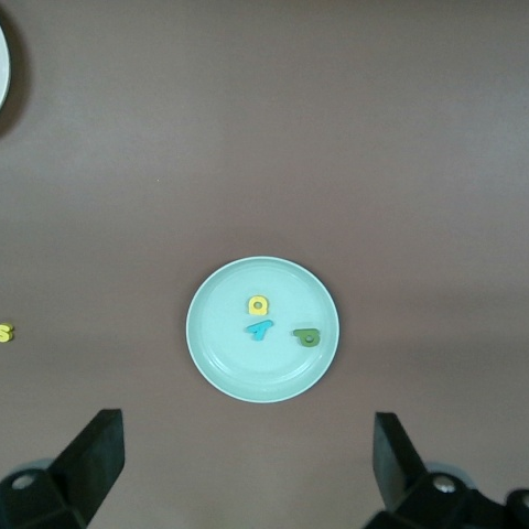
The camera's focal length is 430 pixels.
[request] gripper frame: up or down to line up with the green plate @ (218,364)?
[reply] Down
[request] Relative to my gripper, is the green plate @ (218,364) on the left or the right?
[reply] left
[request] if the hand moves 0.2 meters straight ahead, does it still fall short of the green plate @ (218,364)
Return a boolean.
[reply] True
